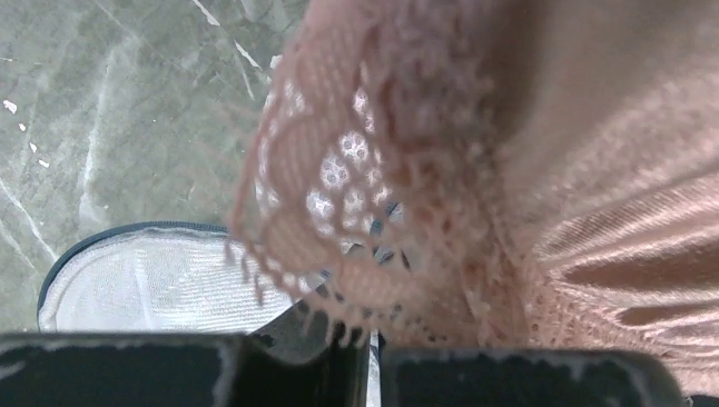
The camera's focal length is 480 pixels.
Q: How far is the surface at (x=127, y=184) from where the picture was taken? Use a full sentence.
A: The camera is separated from the surface at (x=127, y=184) by 25 centimeters.
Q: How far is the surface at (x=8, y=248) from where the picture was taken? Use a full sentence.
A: The camera is separated from the surface at (x=8, y=248) by 25 centimeters.
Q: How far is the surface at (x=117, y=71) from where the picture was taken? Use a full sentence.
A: The camera is separated from the surface at (x=117, y=71) by 25 centimeters.
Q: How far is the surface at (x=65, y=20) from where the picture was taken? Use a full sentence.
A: The camera is separated from the surface at (x=65, y=20) by 24 centimeters.
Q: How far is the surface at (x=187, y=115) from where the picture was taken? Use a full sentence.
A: The camera is separated from the surface at (x=187, y=115) by 25 centimeters.
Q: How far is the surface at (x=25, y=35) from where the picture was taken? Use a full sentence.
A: The camera is separated from the surface at (x=25, y=35) by 24 centimeters.
